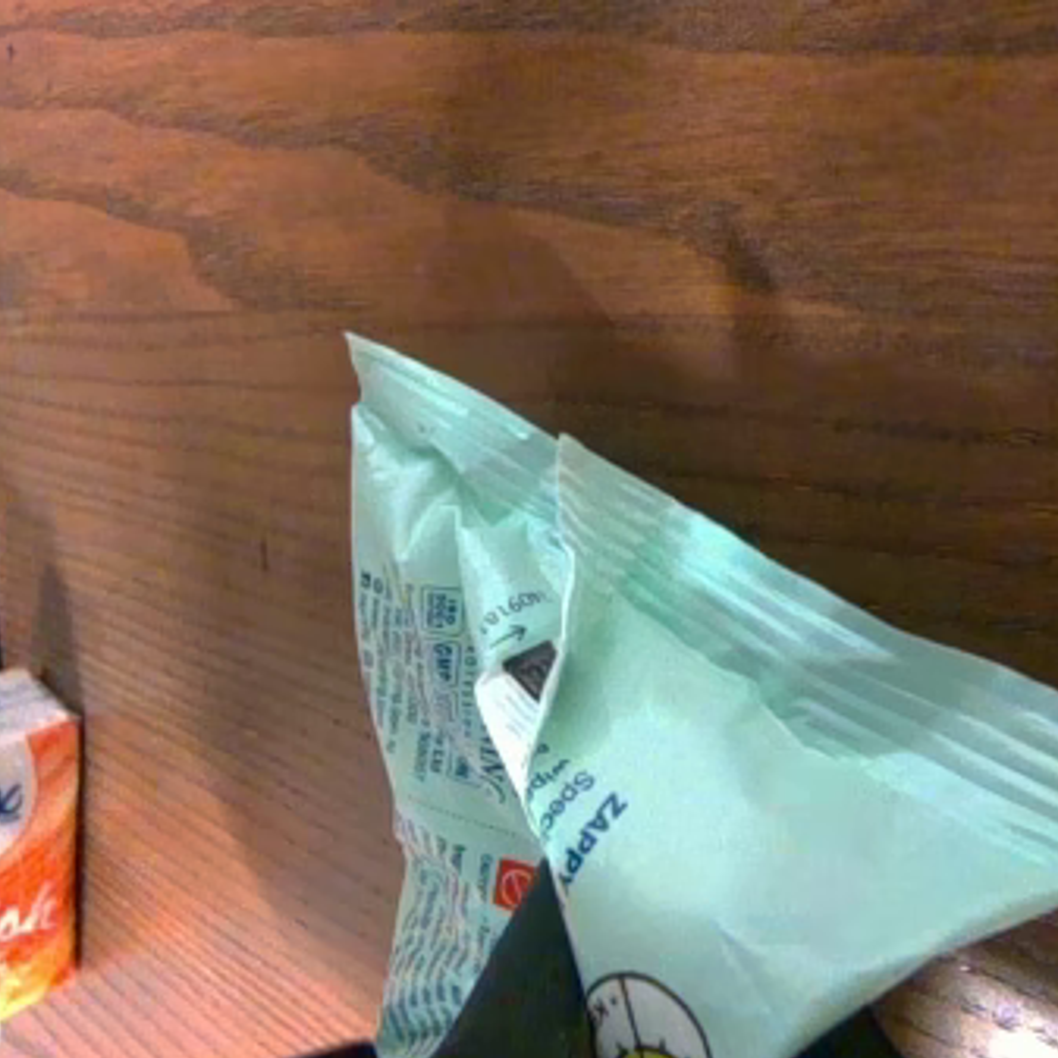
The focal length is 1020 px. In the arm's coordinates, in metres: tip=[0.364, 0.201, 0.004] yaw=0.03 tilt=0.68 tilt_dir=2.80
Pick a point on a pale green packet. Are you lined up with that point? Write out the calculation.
Pale green packet: at (824, 798)
Going straight down, the gripper lands at: (741, 867)
Offset right in the image ≈ 0.023 m
Offset up in the image ≈ 0.024 m
Image right, in the arm's axes = (cos(yaw), sin(yaw)) = (cos(0.03), sin(0.03)) = (1.000, 0.030)
Image up, in the arm's axes = (-sin(yaw), cos(yaw)) = (-0.030, 1.000)
Move = offset right × image right + offset up × image up = 0.023 × (1.000, 0.030) + 0.024 × (-0.030, 1.000) = (0.022, 0.025) m
Goal = tip + move = (0.364, 0.201) + (0.022, 0.025) = (0.386, 0.226) m
Distance to move = √(0.022² + 0.025²) = 0.033 m
Lined up (within 0.02 m)? 0.033 ≥ 0.02, so no
